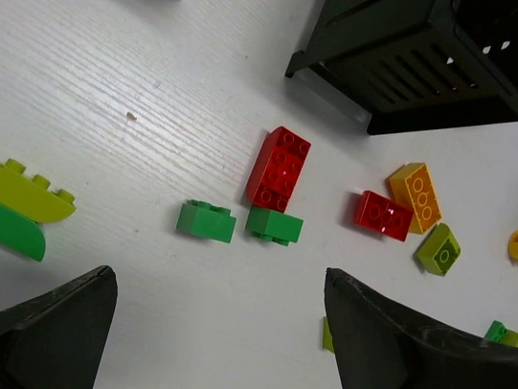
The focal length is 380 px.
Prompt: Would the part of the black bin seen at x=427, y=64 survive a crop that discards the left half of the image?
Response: yes

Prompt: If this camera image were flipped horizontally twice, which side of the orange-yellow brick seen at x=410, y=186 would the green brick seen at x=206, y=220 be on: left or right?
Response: left

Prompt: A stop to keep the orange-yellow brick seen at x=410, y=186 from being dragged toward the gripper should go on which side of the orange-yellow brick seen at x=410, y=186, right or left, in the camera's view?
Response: left

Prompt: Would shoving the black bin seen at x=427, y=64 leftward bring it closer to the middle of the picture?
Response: yes

